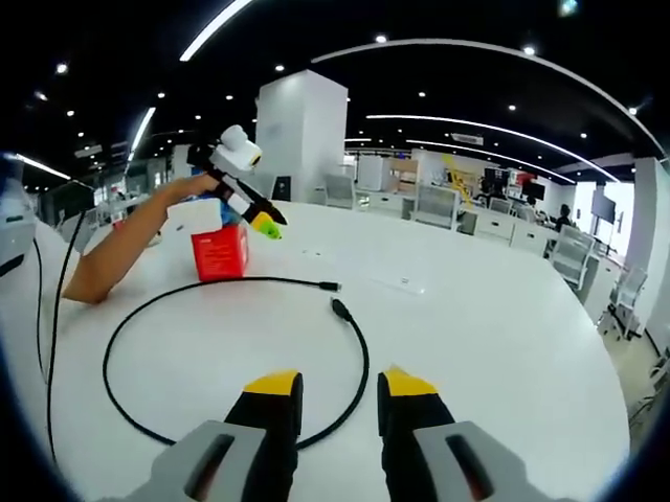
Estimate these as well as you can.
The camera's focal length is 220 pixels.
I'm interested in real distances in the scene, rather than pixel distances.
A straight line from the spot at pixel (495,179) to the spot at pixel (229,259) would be 4.782 metres long.
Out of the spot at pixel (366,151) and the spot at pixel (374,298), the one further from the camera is the spot at pixel (366,151).
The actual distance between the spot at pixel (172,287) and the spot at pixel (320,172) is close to 2.959 metres.
